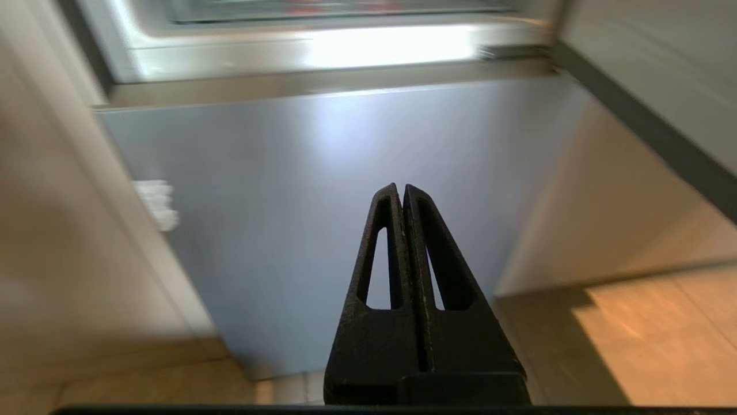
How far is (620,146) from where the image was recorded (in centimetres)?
71.4

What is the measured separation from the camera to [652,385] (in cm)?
95.2

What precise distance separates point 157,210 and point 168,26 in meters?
0.236

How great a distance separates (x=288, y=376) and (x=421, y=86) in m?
0.826

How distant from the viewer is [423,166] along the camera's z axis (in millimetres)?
549

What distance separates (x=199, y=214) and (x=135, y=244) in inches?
8.87

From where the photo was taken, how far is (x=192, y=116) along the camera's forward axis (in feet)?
1.386

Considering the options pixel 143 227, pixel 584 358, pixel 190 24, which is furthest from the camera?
pixel 584 358

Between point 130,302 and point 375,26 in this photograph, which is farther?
point 130,302

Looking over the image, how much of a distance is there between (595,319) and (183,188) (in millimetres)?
1153

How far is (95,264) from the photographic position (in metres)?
0.669

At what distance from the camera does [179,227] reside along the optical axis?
0.533 m

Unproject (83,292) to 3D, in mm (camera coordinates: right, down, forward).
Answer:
(-556, 165, 713)

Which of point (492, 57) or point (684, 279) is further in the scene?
point (684, 279)

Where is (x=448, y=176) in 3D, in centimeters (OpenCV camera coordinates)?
(12.3, -5.0, 57.3)

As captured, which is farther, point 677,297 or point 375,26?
point 677,297

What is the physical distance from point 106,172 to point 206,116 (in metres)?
0.239

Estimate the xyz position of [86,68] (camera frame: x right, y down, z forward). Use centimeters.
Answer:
(-34.4, -16.9, 44.5)

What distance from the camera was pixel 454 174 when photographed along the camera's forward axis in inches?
22.58

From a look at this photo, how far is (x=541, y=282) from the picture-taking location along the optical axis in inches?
41.47

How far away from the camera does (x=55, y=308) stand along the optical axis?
727 mm

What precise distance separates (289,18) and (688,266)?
145.0 centimetres

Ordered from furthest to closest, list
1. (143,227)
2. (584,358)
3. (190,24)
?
(584,358), (143,227), (190,24)
